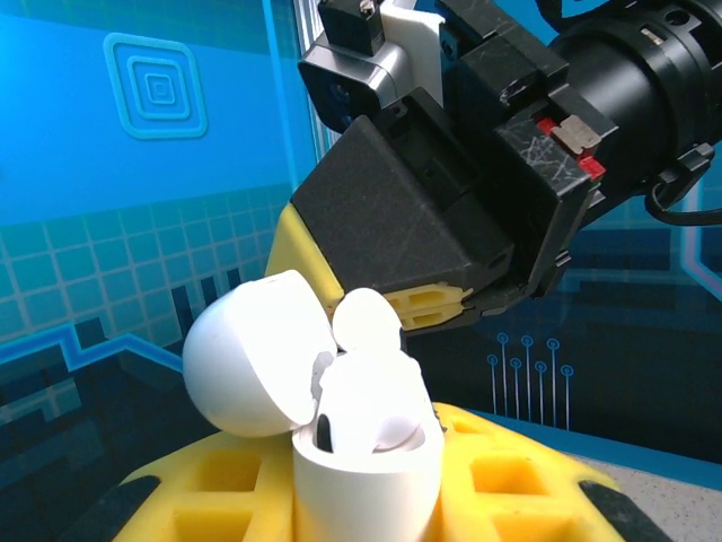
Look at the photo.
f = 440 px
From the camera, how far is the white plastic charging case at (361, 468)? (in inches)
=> The depth is 2.4 inches.
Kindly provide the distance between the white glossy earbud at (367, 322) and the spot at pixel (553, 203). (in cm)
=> Estimated: 4.7 centimetres.
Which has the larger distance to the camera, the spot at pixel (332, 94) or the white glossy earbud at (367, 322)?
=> That's the spot at pixel (332, 94).
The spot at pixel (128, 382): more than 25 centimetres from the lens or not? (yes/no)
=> yes
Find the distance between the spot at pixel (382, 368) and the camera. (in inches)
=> Somewhere near 3.0 inches.
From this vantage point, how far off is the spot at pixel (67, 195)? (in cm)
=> Roughly 45.1 centimetres from the viewpoint.
